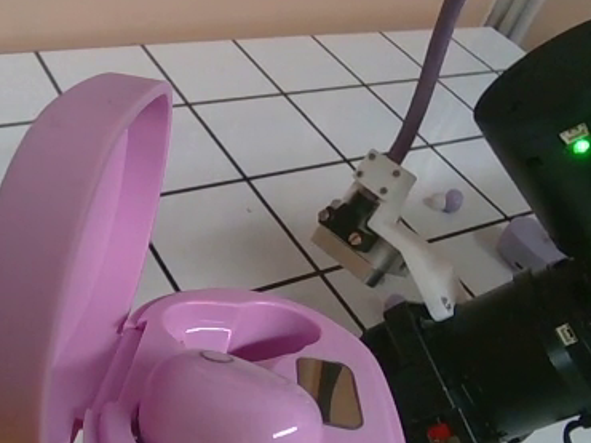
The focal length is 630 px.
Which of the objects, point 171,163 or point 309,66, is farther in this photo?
point 309,66

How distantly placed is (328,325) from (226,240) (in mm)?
325

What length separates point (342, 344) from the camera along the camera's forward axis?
9.9cm

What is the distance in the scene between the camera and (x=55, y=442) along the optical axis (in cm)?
7.0

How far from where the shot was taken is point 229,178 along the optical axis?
1.564 feet

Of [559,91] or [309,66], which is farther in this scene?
[309,66]

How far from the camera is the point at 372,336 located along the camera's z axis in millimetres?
267

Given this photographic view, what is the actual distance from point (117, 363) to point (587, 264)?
19.9 cm

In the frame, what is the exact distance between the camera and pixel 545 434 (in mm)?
385

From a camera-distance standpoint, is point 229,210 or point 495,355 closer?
point 495,355

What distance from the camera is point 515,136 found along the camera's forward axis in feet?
0.670

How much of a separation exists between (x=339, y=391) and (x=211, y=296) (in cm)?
2.9

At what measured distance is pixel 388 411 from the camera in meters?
0.085

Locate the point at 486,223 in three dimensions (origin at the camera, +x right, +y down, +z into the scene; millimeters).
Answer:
(152, 2, 531)

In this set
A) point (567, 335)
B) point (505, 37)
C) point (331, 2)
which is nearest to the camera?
point (567, 335)

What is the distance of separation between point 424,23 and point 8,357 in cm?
82.7

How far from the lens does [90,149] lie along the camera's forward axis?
0.063m

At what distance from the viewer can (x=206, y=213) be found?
0.440 m

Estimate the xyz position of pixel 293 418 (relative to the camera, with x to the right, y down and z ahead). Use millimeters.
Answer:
(0, 21, 66)

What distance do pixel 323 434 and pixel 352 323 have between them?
1.087 feet

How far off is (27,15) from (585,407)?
1.607ft

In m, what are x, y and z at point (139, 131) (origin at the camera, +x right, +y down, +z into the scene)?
(-0.023, -0.013, 0.094)

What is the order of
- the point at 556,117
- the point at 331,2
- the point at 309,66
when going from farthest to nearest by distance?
the point at 331,2 → the point at 309,66 → the point at 556,117
